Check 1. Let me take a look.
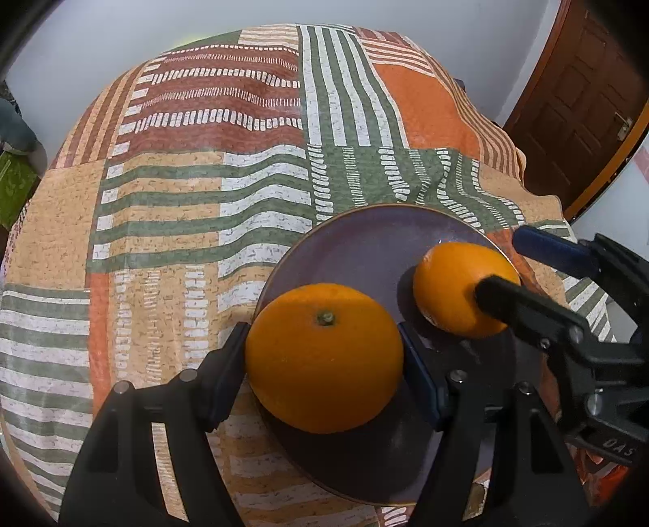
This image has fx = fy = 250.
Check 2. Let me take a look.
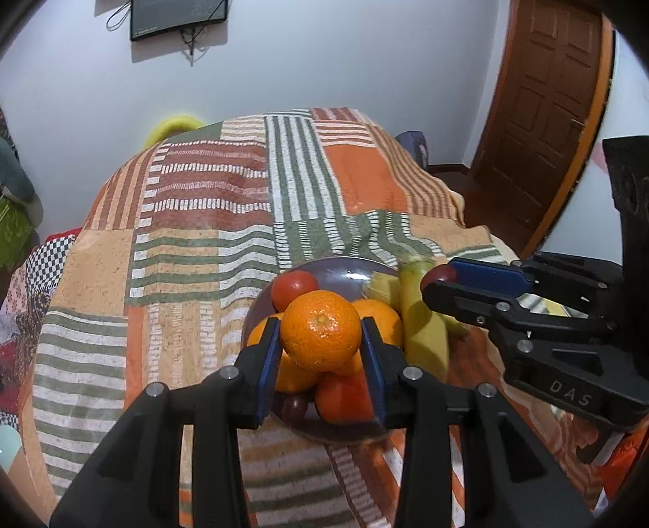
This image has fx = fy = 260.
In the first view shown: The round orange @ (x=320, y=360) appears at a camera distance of 8.0 centimeters.
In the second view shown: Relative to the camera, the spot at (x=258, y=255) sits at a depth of 29.2 centimeters.
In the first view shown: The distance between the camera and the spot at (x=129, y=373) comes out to 11.4 centimeters.
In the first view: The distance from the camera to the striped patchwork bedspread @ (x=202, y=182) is 17.4 centimeters.
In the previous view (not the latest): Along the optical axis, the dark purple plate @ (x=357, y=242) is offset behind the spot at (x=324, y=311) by 6.5 centimeters.
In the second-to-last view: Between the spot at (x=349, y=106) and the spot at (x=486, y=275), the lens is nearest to the spot at (x=486, y=275).
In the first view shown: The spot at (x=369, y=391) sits 8.1 centimeters from the camera.
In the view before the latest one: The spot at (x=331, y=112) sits 22.8 centimeters from the camera.
